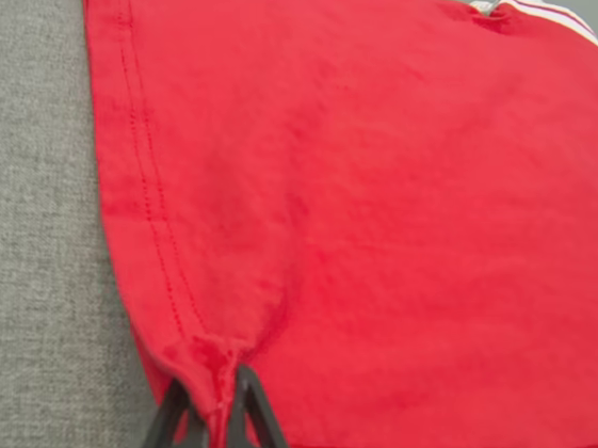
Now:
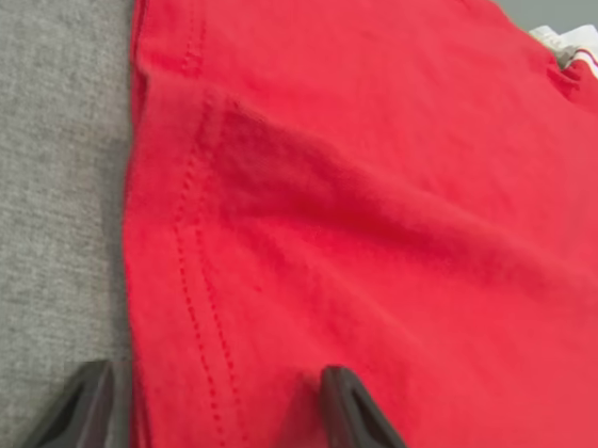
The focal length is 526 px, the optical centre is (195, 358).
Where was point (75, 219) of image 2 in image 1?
[51, 91]
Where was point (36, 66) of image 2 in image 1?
[25, 35]
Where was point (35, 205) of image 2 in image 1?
[25, 86]
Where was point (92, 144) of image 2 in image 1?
[61, 62]
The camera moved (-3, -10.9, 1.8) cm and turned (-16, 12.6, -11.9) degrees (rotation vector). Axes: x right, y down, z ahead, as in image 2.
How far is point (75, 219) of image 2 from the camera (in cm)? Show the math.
Same point in image 1: (51, 91)
Lens distortion: small
With the camera's turn undone = (51, 91) rotated by (16, -12.6, 11.9) degrees = (-37, -220)
Disparity in y = -220 - 219 = -439 px
Pixels from centre = -220 - 358 = -578 px
Depth = (focal length * move down - pixels from centre * move ahead) / disparity = (526 * (-10.9) - (-578) * 1.8) / (-439) = (-5733.4 - (-1040.4)) / (-439) = -4693 / (-439) = 10.7 cm
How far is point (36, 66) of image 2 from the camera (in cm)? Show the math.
Same point in image 1: (25, 35)
Lens distortion: too large to triangulate
Estimated depth: about 11.0 cm
